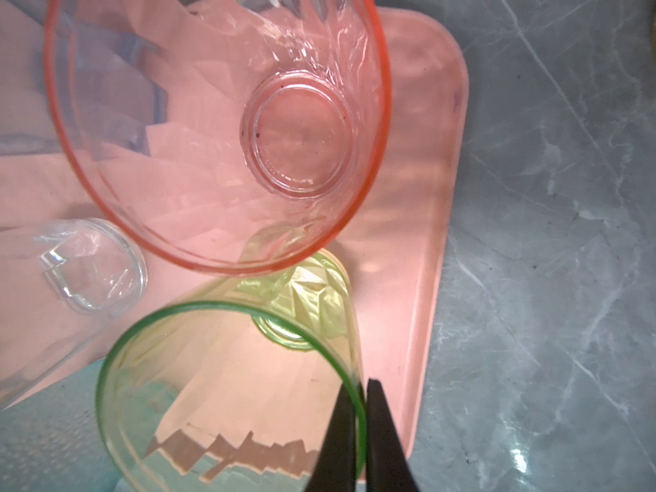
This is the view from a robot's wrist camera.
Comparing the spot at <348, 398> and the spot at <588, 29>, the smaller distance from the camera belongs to the spot at <348, 398>.
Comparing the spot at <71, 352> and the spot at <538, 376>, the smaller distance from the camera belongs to the spot at <538, 376>.
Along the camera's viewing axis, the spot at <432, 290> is 15.8 cm out.
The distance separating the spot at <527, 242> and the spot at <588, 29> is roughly 10.9 cm.
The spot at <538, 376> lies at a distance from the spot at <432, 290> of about 10.1 cm.
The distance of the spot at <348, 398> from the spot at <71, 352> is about 22.2 cm.
